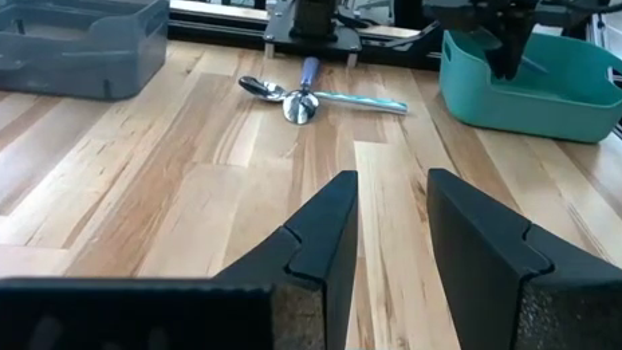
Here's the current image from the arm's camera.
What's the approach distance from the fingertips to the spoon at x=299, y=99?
32.8 cm
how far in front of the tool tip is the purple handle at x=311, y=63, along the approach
42.9 cm
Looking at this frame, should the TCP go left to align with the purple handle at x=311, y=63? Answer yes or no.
yes
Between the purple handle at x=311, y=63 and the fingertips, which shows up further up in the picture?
the purple handle at x=311, y=63
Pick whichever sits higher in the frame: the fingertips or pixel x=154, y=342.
the fingertips
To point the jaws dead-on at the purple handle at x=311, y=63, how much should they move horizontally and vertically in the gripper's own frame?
6.9 cm left / 6.8 cm down
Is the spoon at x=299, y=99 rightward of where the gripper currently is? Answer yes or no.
no
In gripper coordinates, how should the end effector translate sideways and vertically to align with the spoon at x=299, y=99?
7.1 cm left / 8.2 cm down
